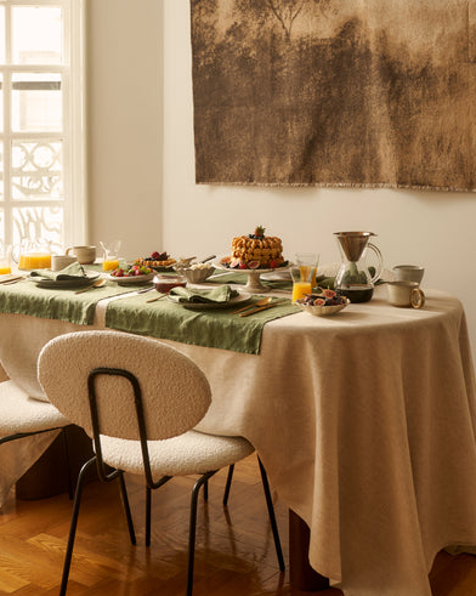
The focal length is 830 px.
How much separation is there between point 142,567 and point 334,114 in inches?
87.9

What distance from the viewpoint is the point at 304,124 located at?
388 cm

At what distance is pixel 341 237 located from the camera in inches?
96.6

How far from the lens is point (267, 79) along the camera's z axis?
3981mm

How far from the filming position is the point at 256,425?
2201mm

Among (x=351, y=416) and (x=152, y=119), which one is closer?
(x=351, y=416)

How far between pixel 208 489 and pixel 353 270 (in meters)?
1.07

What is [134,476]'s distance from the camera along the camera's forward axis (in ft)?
10.3

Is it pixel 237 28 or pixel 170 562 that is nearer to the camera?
pixel 170 562

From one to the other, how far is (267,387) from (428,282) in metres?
1.67

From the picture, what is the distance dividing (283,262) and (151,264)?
48cm

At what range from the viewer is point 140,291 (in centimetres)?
266

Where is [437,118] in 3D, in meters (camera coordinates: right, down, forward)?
(0.84, -0.76, 3.50)

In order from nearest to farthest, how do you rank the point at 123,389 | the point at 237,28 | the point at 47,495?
the point at 123,389
the point at 47,495
the point at 237,28

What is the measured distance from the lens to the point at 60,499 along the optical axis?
2972 mm

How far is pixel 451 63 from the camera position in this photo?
3434 mm

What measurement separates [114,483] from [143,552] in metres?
0.59

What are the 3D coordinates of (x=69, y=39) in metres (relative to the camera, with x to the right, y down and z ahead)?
(-0.86, -1.33, 4.22)

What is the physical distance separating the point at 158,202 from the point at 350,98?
125 cm

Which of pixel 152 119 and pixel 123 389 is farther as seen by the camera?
pixel 152 119

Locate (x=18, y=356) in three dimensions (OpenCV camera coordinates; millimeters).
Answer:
(-719, 191, 2691)

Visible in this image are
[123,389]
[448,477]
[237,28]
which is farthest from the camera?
[237,28]

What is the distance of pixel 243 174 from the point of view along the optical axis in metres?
4.13
